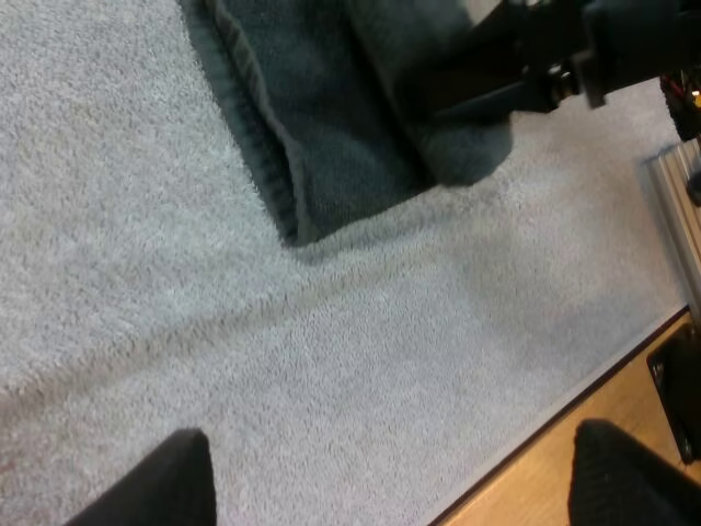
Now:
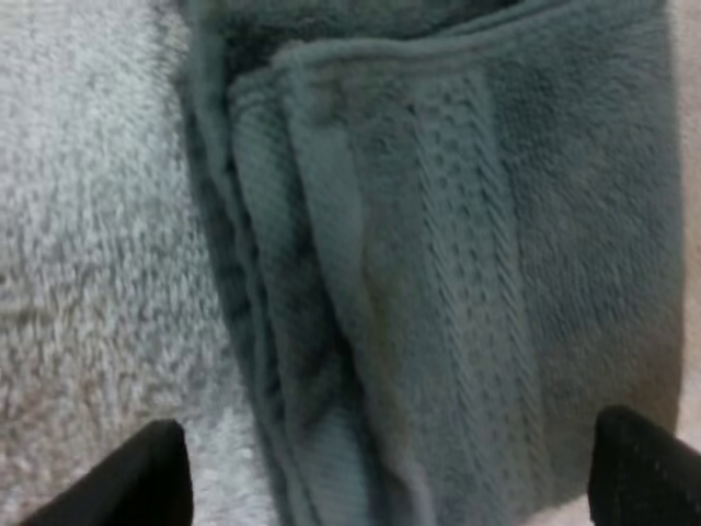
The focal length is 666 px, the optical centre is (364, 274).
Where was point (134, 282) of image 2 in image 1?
[173, 82]
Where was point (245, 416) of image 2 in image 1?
[237, 150]
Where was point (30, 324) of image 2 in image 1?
[134, 93]
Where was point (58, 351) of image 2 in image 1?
[147, 105]
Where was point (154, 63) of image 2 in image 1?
out of view
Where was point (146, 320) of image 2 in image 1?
[181, 98]
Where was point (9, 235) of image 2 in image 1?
[121, 57]
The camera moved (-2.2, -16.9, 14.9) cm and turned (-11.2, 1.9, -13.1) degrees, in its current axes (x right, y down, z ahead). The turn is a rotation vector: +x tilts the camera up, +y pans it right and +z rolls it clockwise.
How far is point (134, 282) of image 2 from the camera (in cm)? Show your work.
Match in image 1: (173, 82)
Lens distortion: small
With the camera's turn undone = (173, 82) rotated by (11.2, -1.9, 13.1) degrees = (200, -118)
Parallax in y = -118 - 282 = -400 px
Pixels from centre = -118 - 274 = -392 px
Depth = (focal length · move down - pixels from centre · move ahead) / parallax = (666 · (-16.9) - (-392) · 14.9) / (-400) = (-11255.4 - (-5840.8)) / (-400) = -5414.6 / (-400) = 13.5 cm
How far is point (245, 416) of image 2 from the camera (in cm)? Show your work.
Match in image 1: (237, 150)
Lens distortion: small
With the camera's turn undone = (237, 150) rotated by (11.2, -1.9, 13.1) degrees = (255, -23)
Parallax in y = -23 - 416 = -439 px
Pixels from centre = -23 - 274 = -297 px
Depth = (focal length · move down - pixels from centre · move ahead) / parallax = (666 · (-16.9) - (-297) · 14.9) / (-439) = (-11255.4 - (-4425.3)) / (-439) = -6830.1 / (-439) = 15.6 cm
